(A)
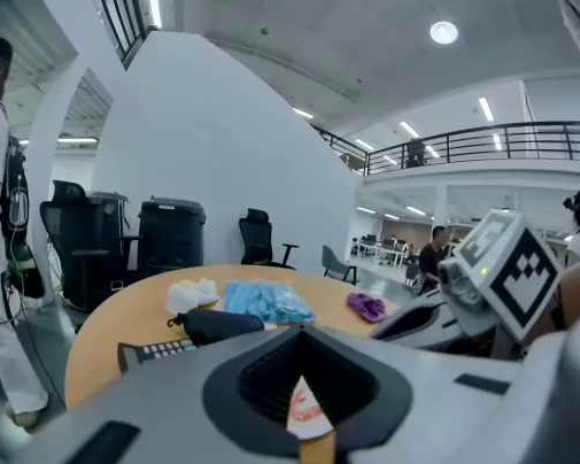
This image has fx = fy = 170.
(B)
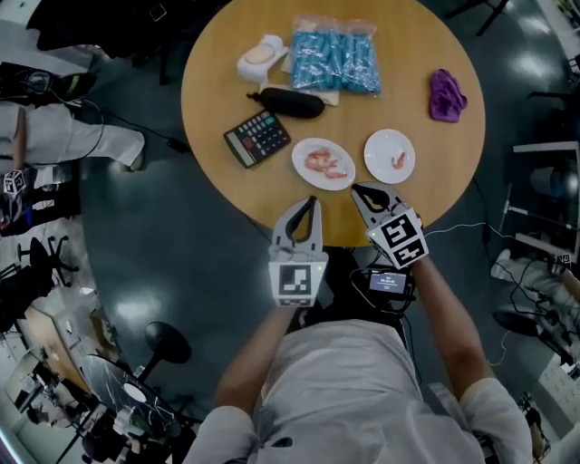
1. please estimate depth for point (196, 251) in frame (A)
Somewhere near 1.48 metres.
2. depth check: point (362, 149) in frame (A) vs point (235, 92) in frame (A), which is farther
Point (362, 149) in frame (A) is the more distant one.
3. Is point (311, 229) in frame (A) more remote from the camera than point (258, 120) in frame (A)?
yep
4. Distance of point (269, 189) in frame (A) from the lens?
That's 2.35 metres.
